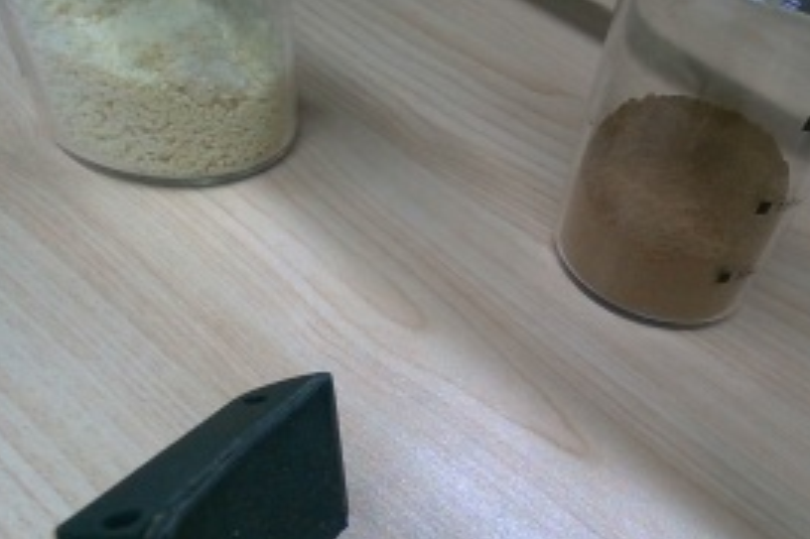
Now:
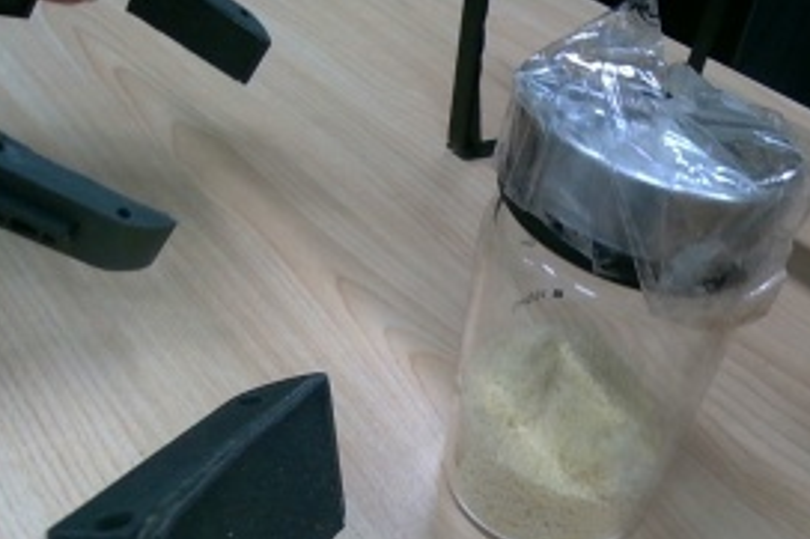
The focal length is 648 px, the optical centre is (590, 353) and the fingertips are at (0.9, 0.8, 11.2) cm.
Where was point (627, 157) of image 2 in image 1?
out of view
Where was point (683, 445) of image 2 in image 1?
[338, 102]
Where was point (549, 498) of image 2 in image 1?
[108, 81]
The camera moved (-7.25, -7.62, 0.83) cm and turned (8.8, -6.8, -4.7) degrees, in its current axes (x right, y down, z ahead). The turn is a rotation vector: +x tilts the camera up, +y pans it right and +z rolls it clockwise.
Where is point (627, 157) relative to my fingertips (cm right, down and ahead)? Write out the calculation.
Match in image 1: out of view, so can't triangulate
Depth by eye: about 10.1 cm
Right of the camera = (x - centre x) * depth / focal length = (627 - 590) * 10.1 / 648 = 0.6 cm
Down from the camera = (y - centre y) * depth / focal length = (157 - 353) * 10.1 / 648 = -3.1 cm
From the fingertips = (right, down, depth) - fingertips = (0.6, -3.1, 10.1) - (0.9, 0.8, 11.2) = (-0.3, -3.9, -1.1) cm
Between the fingers? no
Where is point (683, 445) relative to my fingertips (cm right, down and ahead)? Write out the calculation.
Match in image 1: (338, 102)
Lens distortion: small
Without the rotation = (338, 102) rotated by (-8.8, 6.8, 4.7) degrees = (448, 203)
Parallax in y = 203 - 445 = -242 px
Pixels from centre = 203 - 353 = -150 px
Depth = (focal length * move down - pixels from centre * move ahead) / parallax = (648 * (-7.62) - (-150) * 0.83) / (-242) = (-4937.76 - (-124.5)) / (-242) = -4813.26 / (-242) = 19.9 cm
Right of the camera = (x - centre x) * depth / focal length = (683 - 590) * 19.9 / 648 = 2.9 cm
Down from the camera = (y - centre y) * depth / focal length = (445 - 353) * 19.9 / 648 = 2.8 cm
From the fingertips = (right, down, depth) - fingertips = (2.9, 2.8, 19.9) - (0.9, 0.8, 11.2) = (2.0, 2.0, 8.7) cm
Between the fingers? no
